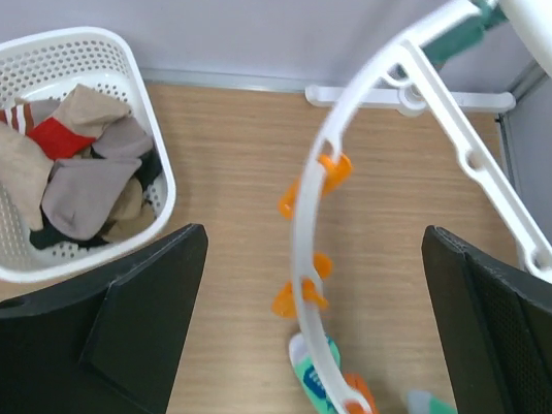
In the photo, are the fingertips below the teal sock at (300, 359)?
Nope

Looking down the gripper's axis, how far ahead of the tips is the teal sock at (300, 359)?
3.0 inches

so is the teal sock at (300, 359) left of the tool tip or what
Yep

